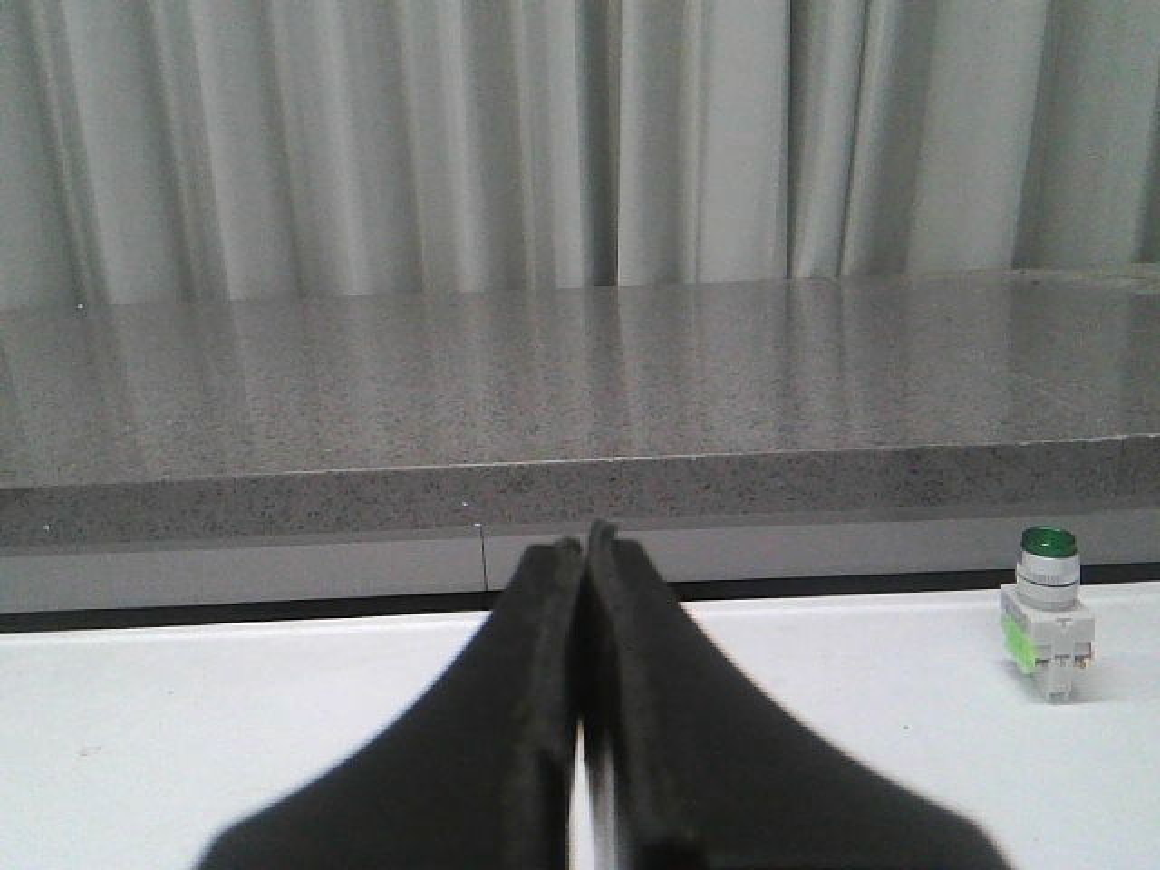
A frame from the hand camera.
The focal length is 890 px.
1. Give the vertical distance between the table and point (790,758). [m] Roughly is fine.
0.23
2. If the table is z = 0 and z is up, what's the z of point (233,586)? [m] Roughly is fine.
0.02
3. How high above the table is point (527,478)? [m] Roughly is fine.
0.09
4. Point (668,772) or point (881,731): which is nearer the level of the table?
point (881,731)
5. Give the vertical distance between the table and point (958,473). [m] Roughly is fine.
0.08
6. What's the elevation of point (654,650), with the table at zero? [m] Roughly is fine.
0.23
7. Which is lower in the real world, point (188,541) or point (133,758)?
point (133,758)
